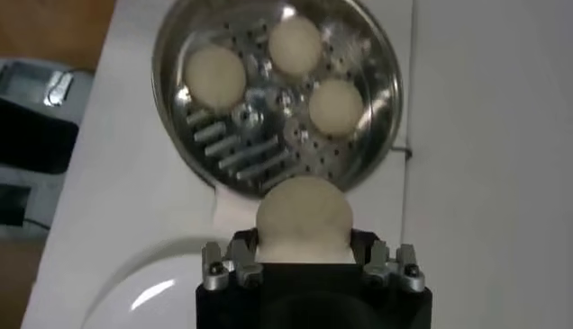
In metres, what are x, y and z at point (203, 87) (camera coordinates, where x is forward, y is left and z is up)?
(0.360, 0.101, 0.094)

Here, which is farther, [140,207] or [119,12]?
[119,12]

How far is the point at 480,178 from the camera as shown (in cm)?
41.3

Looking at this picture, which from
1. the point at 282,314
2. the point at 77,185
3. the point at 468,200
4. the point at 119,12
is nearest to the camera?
the point at 282,314

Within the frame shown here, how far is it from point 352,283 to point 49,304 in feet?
1.62

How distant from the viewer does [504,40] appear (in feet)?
1.38

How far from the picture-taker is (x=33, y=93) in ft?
3.29

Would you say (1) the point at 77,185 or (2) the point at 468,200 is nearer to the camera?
(2) the point at 468,200

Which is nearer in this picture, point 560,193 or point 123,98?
point 560,193

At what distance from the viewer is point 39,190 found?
883 millimetres

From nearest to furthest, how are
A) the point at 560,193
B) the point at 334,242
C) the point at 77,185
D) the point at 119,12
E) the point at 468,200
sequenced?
the point at 334,242
the point at 560,193
the point at 468,200
the point at 77,185
the point at 119,12

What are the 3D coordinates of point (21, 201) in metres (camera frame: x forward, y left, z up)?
(0.872, 0.783, -0.110)

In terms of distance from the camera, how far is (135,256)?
1.526 feet

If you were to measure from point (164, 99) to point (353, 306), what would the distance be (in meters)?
0.29

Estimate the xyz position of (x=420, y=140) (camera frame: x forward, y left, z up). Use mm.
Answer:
(566, -259, 46)

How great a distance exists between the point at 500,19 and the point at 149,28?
1.906 feet

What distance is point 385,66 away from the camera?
36.8 cm

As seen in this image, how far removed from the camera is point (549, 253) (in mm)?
308

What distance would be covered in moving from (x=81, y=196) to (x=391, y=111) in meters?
0.48

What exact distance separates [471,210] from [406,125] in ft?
0.80

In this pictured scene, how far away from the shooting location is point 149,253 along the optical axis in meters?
0.47

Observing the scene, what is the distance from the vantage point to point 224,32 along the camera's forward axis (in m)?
0.41

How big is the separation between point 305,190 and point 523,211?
0.29m
